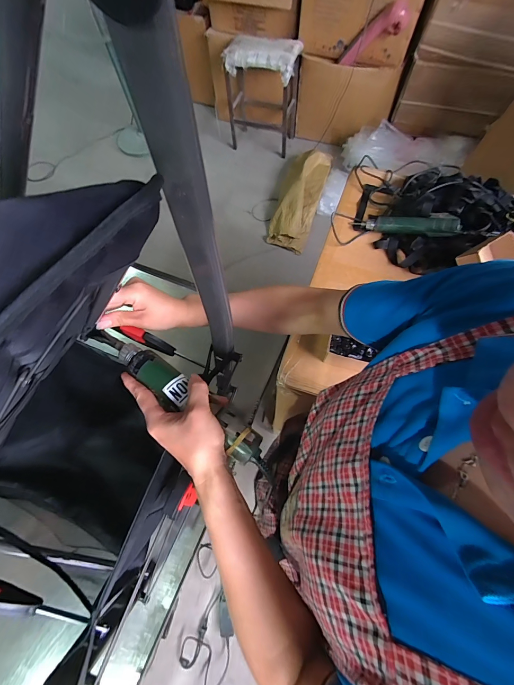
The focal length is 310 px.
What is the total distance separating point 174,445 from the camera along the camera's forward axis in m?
0.329

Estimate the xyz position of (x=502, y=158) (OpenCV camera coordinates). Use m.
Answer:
(1.045, -0.788, 1.305)

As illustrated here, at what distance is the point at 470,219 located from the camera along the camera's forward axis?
72.1 cm

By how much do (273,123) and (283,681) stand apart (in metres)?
2.633

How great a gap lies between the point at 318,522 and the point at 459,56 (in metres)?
2.450

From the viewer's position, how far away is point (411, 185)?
0.843 m

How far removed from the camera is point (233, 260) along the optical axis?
1.778 m

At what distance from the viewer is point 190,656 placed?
3.633ft

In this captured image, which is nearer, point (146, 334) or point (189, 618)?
point (146, 334)

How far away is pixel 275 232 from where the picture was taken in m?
1.890

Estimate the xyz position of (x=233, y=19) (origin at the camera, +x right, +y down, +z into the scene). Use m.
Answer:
(-0.142, -1.942, 1.840)

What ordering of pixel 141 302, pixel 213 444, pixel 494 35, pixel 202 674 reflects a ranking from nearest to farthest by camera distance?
pixel 213 444
pixel 141 302
pixel 202 674
pixel 494 35

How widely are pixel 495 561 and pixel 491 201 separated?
0.882m

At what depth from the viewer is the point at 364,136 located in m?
2.057

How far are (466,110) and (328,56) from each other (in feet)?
2.931

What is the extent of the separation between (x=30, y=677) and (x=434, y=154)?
2877 millimetres

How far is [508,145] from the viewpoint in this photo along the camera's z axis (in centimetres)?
128.0

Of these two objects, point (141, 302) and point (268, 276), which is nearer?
point (141, 302)

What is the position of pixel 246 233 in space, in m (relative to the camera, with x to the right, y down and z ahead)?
(-0.064, -0.670, 1.882)

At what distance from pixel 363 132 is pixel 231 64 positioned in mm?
931

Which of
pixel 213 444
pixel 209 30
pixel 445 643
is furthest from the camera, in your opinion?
pixel 209 30

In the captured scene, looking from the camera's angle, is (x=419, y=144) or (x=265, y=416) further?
(x=419, y=144)

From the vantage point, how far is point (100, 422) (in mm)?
583
